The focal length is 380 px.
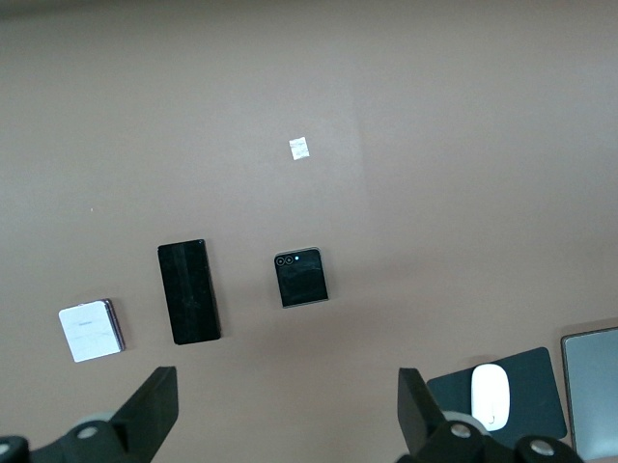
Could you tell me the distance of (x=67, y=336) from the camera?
56.7 cm

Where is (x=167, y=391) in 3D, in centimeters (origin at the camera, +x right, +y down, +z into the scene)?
(-5.5, 5.9, 14.1)

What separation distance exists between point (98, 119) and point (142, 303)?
0.29 m

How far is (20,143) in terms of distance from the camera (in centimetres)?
55.3

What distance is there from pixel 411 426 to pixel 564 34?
2.155 ft

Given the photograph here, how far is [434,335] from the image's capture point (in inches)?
23.52

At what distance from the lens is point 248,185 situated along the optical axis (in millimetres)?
568

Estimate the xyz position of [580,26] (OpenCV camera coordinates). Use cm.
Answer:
(39.9, -31.1, 55.2)

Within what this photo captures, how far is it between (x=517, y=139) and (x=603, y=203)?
0.565ft

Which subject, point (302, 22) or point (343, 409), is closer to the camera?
point (302, 22)

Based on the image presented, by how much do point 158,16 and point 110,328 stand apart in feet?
1.54

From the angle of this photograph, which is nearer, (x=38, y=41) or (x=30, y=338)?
(x=38, y=41)

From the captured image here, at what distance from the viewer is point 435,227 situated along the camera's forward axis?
0.58 meters

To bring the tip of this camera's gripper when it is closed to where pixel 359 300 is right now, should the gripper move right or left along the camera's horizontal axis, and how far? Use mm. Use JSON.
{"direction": "right", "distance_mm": 85}

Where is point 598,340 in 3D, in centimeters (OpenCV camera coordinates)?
(45.8, 16.7, 59.4)

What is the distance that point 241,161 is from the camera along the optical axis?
22.19 inches

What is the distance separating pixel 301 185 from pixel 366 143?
4.59 inches

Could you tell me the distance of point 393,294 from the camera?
0.59 m

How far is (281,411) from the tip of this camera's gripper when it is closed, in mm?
496

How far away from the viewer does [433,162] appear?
1.869 ft

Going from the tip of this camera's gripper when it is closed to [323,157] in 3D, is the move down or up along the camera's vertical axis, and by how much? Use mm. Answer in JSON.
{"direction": "up", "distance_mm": 180}

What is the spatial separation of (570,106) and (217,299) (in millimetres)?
617

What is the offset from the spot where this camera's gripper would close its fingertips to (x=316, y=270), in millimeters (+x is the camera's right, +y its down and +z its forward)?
(17, -8, 413)

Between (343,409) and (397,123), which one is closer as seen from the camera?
(397,123)

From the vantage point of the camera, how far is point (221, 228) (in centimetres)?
57.4
